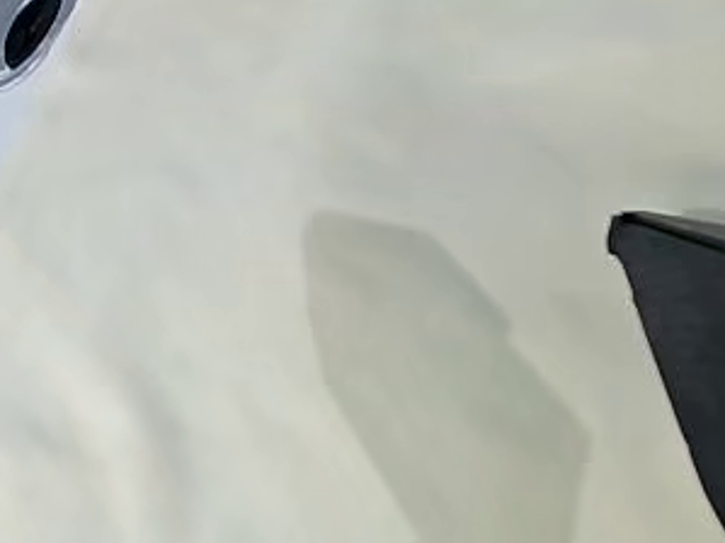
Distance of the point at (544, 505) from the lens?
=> About 10.6 centimeters
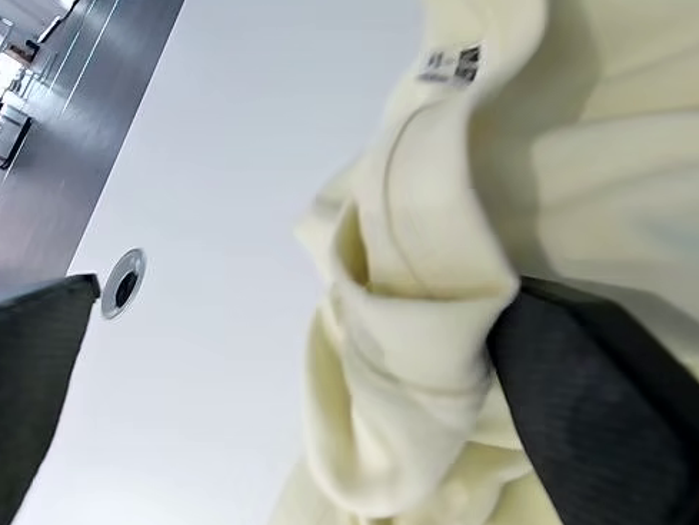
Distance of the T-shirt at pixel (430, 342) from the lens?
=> About 8.9 centimeters
